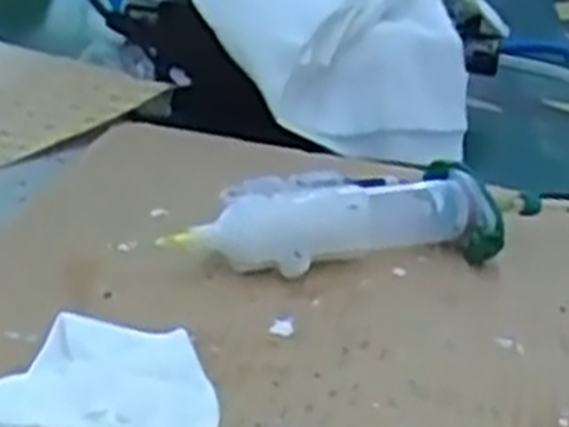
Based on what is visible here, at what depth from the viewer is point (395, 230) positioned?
455 mm

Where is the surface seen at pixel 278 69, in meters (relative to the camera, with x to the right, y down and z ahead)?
(-0.003, -0.073, 0.559)

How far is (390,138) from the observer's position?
586 mm

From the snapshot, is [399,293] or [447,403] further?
[399,293]

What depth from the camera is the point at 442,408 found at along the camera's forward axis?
36.0 centimetres

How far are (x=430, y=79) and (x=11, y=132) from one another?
0.22 m

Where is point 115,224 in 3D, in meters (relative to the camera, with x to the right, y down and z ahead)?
(-0.068, 0.004, 0.448)

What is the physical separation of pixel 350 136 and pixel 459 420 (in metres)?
0.25

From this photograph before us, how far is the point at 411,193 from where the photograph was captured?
46.0 cm

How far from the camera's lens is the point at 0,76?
25.36 inches

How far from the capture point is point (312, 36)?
561 millimetres

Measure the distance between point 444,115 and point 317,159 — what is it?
83 millimetres

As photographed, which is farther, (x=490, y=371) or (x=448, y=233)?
(x=448, y=233)

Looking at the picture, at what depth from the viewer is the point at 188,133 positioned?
566 millimetres

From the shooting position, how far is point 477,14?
696 millimetres

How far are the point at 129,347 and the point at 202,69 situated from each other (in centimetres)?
28.7

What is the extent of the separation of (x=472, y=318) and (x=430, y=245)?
54mm

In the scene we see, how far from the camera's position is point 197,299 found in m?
0.41

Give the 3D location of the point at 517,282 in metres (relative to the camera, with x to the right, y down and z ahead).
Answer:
(0.094, 0.028, 0.449)

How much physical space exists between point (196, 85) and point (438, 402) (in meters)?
0.31

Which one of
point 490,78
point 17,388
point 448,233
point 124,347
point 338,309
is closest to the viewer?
point 17,388

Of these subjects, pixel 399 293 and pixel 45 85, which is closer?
pixel 399 293

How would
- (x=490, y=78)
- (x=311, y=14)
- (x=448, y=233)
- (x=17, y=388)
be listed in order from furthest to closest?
(x=490, y=78) > (x=311, y=14) > (x=448, y=233) > (x=17, y=388)
